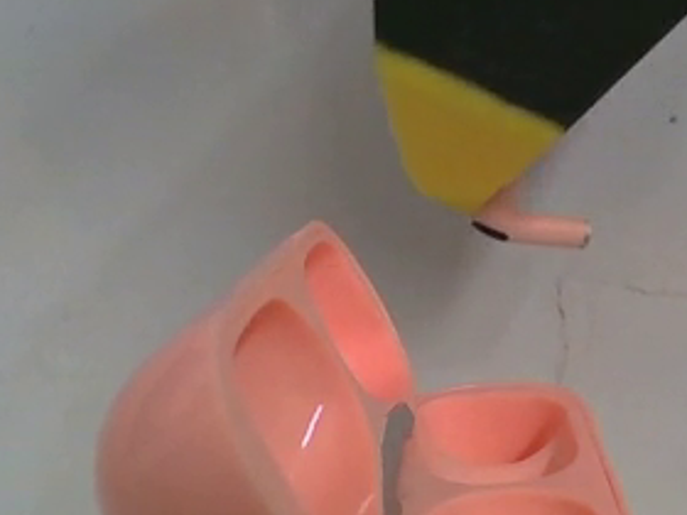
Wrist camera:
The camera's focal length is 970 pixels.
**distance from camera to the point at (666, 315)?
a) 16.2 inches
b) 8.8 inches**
b

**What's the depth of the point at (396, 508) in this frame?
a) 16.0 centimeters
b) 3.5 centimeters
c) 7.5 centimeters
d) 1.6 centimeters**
c

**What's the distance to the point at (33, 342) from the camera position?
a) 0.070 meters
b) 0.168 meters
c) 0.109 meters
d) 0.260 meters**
d

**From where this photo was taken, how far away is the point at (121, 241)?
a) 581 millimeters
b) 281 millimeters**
b

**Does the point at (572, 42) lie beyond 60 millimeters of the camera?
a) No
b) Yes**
b

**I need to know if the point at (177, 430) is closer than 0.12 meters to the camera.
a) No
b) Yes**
b

